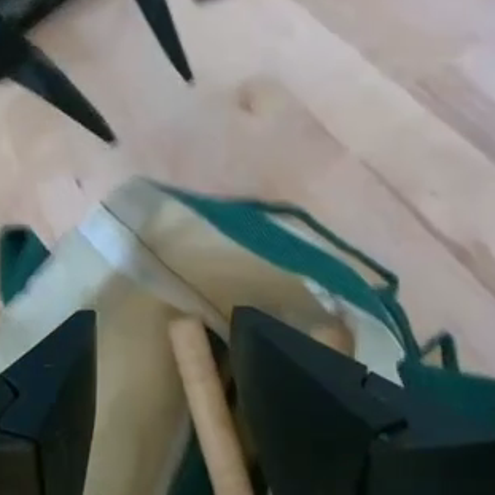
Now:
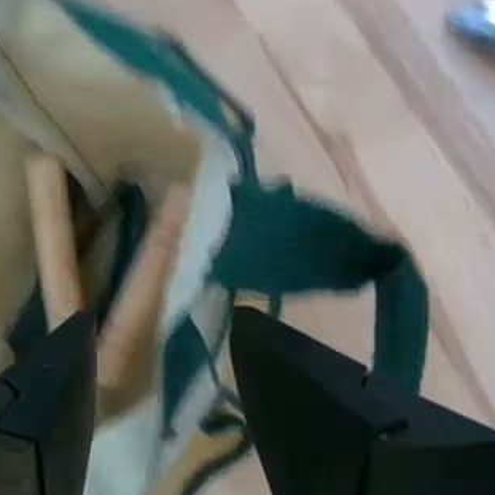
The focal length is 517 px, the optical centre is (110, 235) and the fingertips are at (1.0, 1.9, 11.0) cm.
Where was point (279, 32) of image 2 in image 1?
[383, 153]
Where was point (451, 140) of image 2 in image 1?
out of view
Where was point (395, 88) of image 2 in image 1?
out of view
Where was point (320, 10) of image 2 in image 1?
[420, 126]
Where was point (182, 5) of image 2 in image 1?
[278, 143]
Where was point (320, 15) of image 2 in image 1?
[421, 130]
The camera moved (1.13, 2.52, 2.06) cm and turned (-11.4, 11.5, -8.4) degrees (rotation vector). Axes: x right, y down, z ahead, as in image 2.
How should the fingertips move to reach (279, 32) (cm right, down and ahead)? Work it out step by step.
In image 1: (383, 153)
Lens distortion: small
With the camera's turn undone = (383, 153) rotated by (11.4, -11.5, 8.4) degrees = (286, 87)
Shift in y = 87 − 32 = 55 px
Pixels from centre = 87 − 235 = -148 px
Depth = (focal length × move down − pixels from centre × move ahead) ÷ shift = (517 × 2.52 − (-148) × 2.06) ÷ 55 = (1302.84 − (-304.88)) ÷ 55 = 1607.72 ÷ 55 = 29.2 cm
Right of the camera = (x − centre x) × depth ÷ focal length = (279 − 110) × 29.2 ÷ 517 = 9.5 cm
Down from the camera = (y − centre y) × depth ÷ focal length = (32 − 235) × 29.2 ÷ 517 = -11.5 cm
From the fingertips = (right, down, depth) − fingertips = (9.5, -11.5, 29.2) − (1.0, 1.9, 11.0) = (8.5, -13.4, 18.2) cm
Is that point where the fingertips would close? no
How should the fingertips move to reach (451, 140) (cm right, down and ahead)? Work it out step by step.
In image 1: out of view, so can't triangulate
Depth ≈ 24.9 cm
Right of the camera ≈ 16.6 cm
Down from the camera ≈ -4.6 cm
From the fingertips = (right, down, depth) − fingertips = (16.6, -4.6, 24.9) − (1.0, 1.9, 11.0) = (15.6, -6.5, 13.9) cm
Is that point where the fingertips would close? no
